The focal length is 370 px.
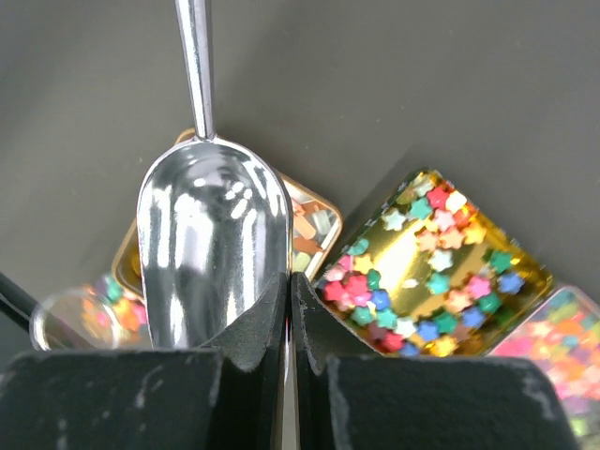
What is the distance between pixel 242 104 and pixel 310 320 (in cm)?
35.0

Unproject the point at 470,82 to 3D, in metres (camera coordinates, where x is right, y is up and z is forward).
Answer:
(0.175, 0.150, 0.375)

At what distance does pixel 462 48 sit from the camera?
1.219 feet

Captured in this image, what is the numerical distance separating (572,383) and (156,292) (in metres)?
0.456

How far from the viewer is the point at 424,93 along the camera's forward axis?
1.249ft

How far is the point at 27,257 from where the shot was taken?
446mm

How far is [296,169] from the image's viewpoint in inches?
15.86

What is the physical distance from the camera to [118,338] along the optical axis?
0.419 m

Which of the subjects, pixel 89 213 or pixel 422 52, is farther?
pixel 89 213

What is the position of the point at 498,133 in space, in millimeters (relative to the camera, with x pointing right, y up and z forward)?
(206, 98, 379)

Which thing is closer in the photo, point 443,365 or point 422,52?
point 443,365

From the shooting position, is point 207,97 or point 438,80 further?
point 438,80

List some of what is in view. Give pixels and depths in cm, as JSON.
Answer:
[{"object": "gold tin", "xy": [417, 251], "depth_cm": 39.2}, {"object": "shiny metal scoop", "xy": [211, 234], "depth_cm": 14.4}]

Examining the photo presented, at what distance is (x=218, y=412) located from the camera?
3.4cm

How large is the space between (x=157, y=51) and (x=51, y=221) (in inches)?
9.36

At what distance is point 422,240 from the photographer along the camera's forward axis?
0.384 meters

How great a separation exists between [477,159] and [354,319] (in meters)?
0.214

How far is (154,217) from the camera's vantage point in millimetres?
139
